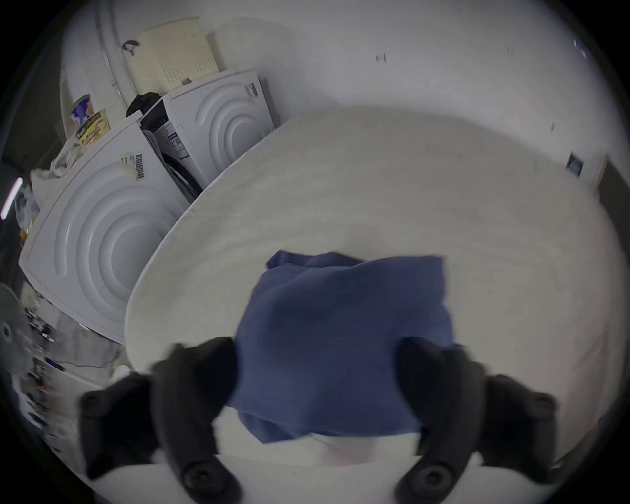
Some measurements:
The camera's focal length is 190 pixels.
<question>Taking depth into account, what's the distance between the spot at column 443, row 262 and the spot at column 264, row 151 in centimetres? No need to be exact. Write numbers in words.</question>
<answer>Fifty-five centimetres</answer>
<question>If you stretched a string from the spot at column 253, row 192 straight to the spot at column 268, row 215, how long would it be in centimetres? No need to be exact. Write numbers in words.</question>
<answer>Ten centimetres</answer>
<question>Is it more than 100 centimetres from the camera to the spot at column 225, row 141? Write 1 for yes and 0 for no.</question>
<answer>0</answer>
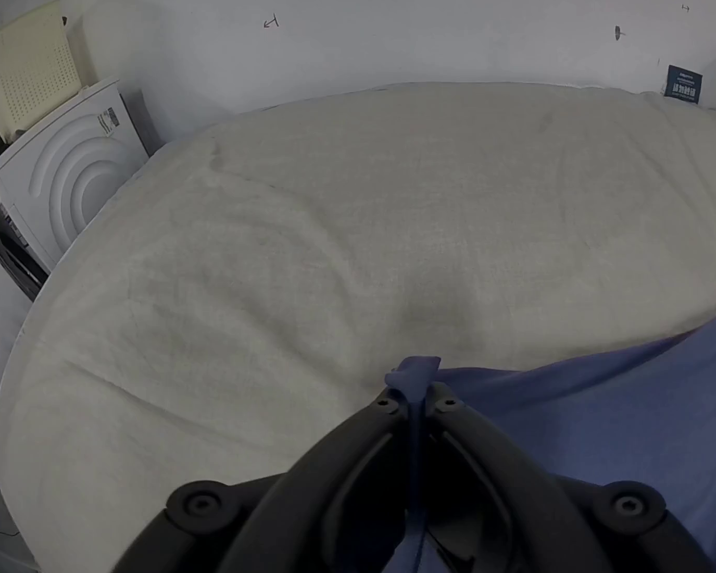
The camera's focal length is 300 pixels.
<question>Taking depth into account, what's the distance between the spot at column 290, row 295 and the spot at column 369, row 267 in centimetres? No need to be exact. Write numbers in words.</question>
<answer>Seven centimetres</answer>
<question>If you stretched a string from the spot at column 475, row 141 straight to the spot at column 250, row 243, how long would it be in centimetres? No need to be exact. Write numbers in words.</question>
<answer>Thirty-one centimetres</answer>
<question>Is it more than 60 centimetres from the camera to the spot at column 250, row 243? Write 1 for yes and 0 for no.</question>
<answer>0</answer>
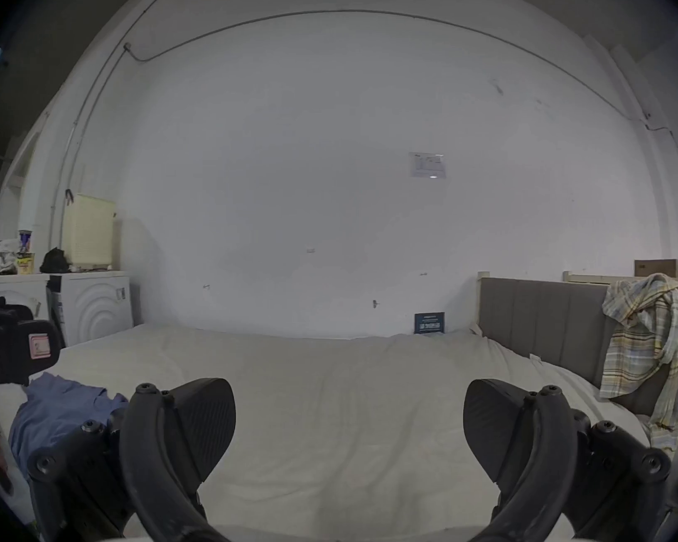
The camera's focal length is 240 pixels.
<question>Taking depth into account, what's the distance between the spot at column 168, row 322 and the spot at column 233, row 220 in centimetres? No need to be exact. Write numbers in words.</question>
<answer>Eighty-one centimetres</answer>
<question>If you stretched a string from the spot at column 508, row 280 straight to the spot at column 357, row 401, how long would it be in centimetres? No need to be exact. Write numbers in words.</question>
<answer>Eighty-two centimetres</answer>
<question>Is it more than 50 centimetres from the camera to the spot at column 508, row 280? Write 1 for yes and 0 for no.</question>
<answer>1</answer>
